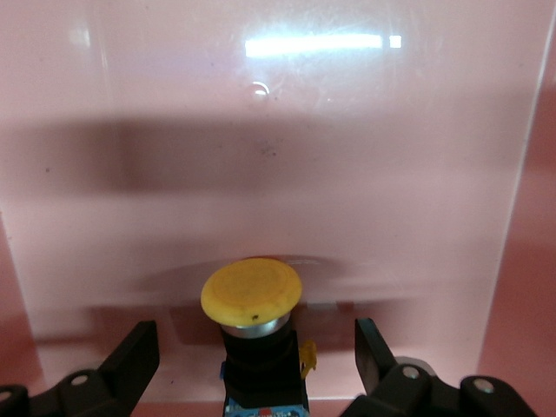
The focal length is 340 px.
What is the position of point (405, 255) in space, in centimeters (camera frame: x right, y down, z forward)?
(5.5, 2.0, 14.6)

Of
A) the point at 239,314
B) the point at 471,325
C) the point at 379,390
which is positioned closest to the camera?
the point at 379,390

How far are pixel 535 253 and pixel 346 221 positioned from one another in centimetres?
7.4

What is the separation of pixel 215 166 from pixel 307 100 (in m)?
0.044

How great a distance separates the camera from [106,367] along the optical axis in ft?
0.380

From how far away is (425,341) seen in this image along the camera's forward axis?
0.160 meters

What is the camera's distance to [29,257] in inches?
5.68

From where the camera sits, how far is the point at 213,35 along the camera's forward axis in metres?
0.119

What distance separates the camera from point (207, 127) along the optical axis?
129 mm

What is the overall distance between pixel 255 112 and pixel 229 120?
1.0cm

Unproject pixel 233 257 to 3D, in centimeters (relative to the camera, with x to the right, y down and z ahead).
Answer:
(-2.0, 2.1, 14.6)

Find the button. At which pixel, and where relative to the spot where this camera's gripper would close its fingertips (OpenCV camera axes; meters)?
(253, 295), offset (0.001, -0.027, -0.035)

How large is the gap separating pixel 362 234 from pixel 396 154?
0.036 meters

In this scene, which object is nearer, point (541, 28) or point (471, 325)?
point (541, 28)

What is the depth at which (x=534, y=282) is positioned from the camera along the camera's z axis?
0.431ft

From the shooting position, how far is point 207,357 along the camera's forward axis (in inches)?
6.39

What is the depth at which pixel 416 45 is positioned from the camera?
0.396ft

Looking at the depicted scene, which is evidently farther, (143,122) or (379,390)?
(143,122)
